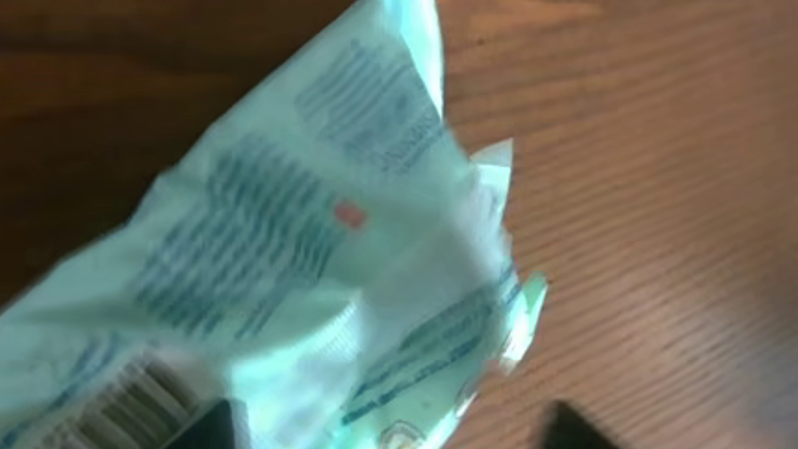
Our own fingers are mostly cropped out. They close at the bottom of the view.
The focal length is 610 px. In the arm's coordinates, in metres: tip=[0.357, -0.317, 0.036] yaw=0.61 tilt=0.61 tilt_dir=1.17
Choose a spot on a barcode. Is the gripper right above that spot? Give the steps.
Barcode: pixel (106, 440)
Where the gripper would land: (331, 393)
Offset right in the picture ≈ -0.038 m
Offset up in the picture ≈ 0.002 m
Picture right, in the arm's axes = (cos(yaw), sin(yaw)) = (cos(0.61), sin(0.61)) = (0.820, 0.573)
Picture up, in the arm's axes = (-sin(yaw), cos(yaw)) = (-0.573, 0.820)
Move = offset right × picture right + offset up × picture up = -0.038 × (0.820, 0.573) + 0.002 × (-0.573, 0.820) = (-0.032, -0.020) m
New position = tip + move = (0.357, -0.317) + (-0.032, -0.020) = (0.325, -0.337) m
Distance to move = √((-0.032)² + (-0.020)²) = 0.038 m
Lined up (within 0.02 m)? 0.038 ≥ 0.02, so no
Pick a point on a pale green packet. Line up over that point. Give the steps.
Pale green packet: pixel (299, 290)
Where the gripper would land: (331, 393)
Offset right in the picture ≈ -0.005 m
Offset up in the picture ≈ 0.019 m
Picture right, in the arm's axes = (cos(yaw), sin(yaw)) = (cos(0.61), sin(0.61)) = (0.820, 0.573)
Picture up, in the arm's axes = (-sin(yaw), cos(yaw)) = (-0.573, 0.820)
Move = offset right × picture right + offset up × picture up = -0.005 × (0.820, 0.573) + 0.019 × (-0.573, 0.820) = (-0.015, 0.013) m
New position = tip + move = (0.357, -0.317) + (-0.015, 0.013) = (0.342, -0.304) m
Distance to move = √((-0.015)² + 0.013²) = 0.01985 m
Lined up already (within 0.02 m)? 0.01985 < 0.02, so yes
